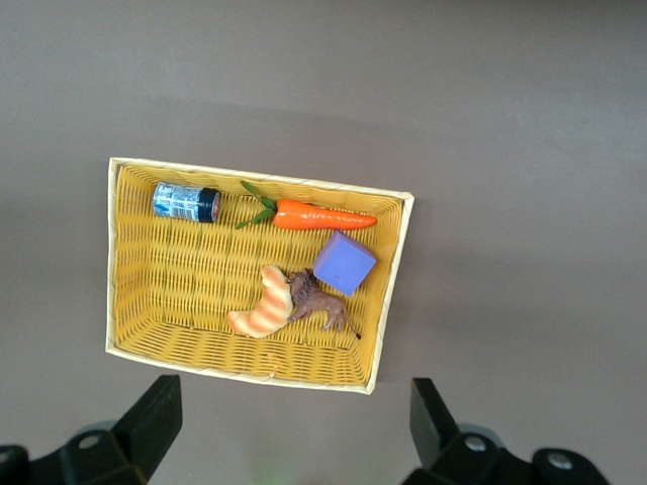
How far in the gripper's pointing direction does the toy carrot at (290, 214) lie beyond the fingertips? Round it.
38 cm
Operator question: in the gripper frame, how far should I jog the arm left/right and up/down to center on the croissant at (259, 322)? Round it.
left: 8 cm / down: 10 cm
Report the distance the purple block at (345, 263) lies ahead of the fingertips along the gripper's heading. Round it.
37 cm
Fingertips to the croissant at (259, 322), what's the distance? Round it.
42 cm
